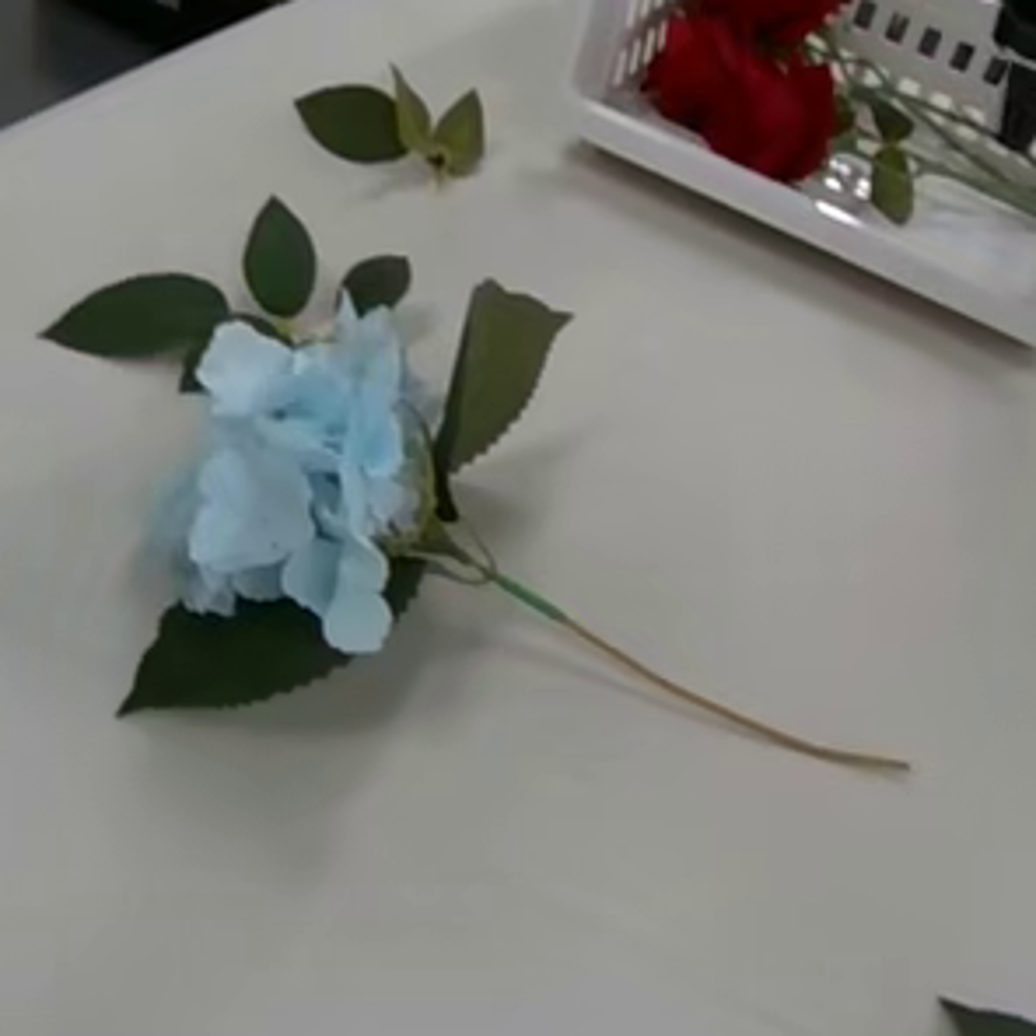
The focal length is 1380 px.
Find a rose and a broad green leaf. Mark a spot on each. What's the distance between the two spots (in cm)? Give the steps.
Rose: at (740, 99), depth ≈ 81.1 cm
Broad green leaf: at (138, 320), depth ≈ 57.5 cm
Gap across the image ≈ 30.4 cm
Depth gap = 81.1 - 57.5 = 23.6 cm
Distance = √(gap across the image² + depth gap²) = √(30.4² + 23.6²) = 38.5 cm
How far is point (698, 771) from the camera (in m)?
0.49
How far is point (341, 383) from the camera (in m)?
0.46
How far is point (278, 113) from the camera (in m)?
0.77
